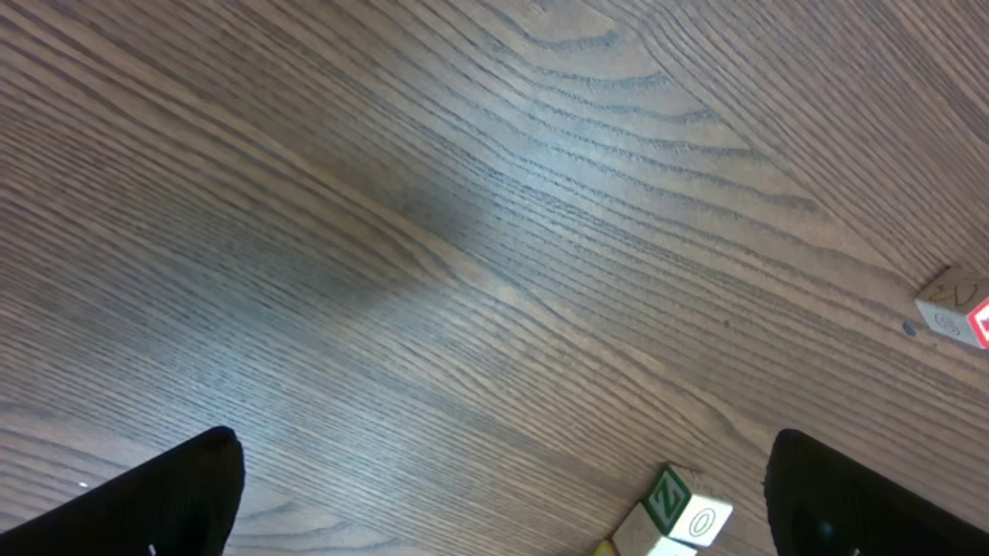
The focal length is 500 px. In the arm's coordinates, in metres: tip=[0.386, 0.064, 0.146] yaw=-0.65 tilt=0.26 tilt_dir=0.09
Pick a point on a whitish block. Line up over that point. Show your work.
Whitish block: at (952, 300)
Going straight down, the gripper lands at: (432, 262)
Gap right in the picture ~ 0.293 m
Gap up in the picture ~ -0.030 m
Picture right, in the arm's axes = (cos(yaw), sin(yaw)) = (cos(-0.65), sin(-0.65)) = (0.796, -0.605)
Picture up, in the arm's axes = (-sin(yaw), cos(yaw)) = (0.605, 0.796)
Move = gap right * picture right + gap up * picture up = 0.293 * (0.796, -0.605) + (-0.030) * (0.605, 0.796) = (0.215, -0.201) m
Goal = tip + move = (0.386, 0.064) + (0.215, -0.201) = (0.601, -0.137) m
Distance to move = sqrt(0.215**2 + (-0.201)**2) = 0.294 m
Lined up before moving (within 0.02 m)? 0.294 >= 0.02, so no
